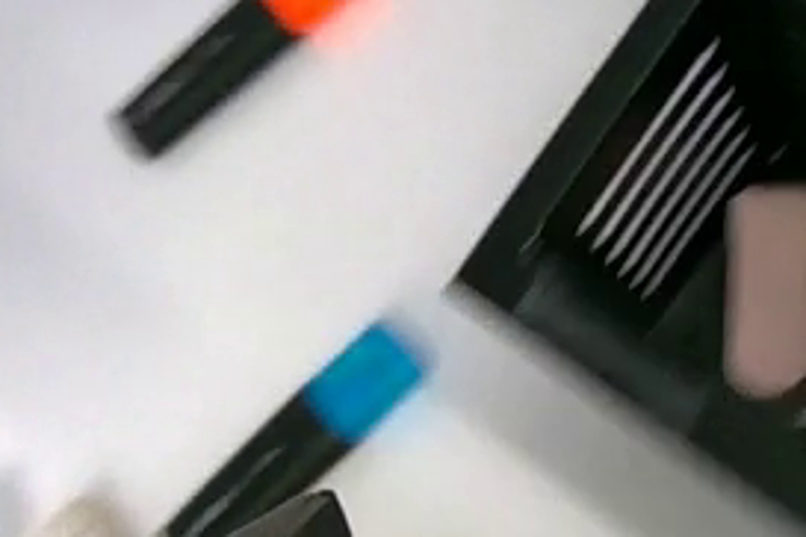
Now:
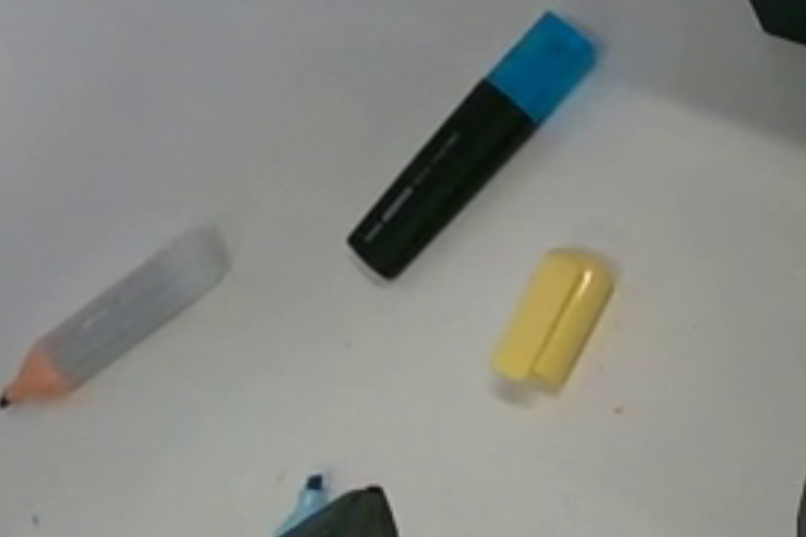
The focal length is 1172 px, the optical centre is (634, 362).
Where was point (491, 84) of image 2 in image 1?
[308, 401]
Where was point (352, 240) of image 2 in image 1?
[165, 533]
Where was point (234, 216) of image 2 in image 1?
[34, 461]
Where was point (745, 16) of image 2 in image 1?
hidden
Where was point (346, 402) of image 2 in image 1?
out of view
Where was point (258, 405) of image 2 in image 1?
out of view
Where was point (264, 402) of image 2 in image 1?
out of view
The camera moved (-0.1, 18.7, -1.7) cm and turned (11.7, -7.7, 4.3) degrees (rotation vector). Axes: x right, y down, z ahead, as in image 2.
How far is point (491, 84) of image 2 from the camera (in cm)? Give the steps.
In image 1: (308, 401)
Lens distortion: small
With the camera's turn undone = (308, 401) rotated by (-11.7, 7.7, -4.3) degrees = (479, 660)
Disparity in y = 660 - 84 = 576 px
Pixels from centre = 660 - 362 = 298 px
Depth = (focal length * move down - pixels from centre * move ahead) / disparity = (1172 * 18.7 - 298 * (-1.7)) / 576 = (21916.4 - (-506.6)) / 576 = 22423 / 576 = 38.9 cm
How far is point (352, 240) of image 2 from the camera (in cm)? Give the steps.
In image 1: (165, 533)
Lens distortion: small
With the camera's turn undone = (165, 533) rotated by (-11.7, 7.7, -4.3) degrees = (343, 805)
Disparity in y = 805 - 240 = 565 px
Pixels from centre = 805 - 362 = 443 px
Depth = (focal length * move down - pixels from centre * move ahead) / disparity = (1172 * 18.7 - 443 * (-1.7)) / 565 = (21916.4 - (-753.1)) / 565 = 22669.5 / 565 = 40.1 cm
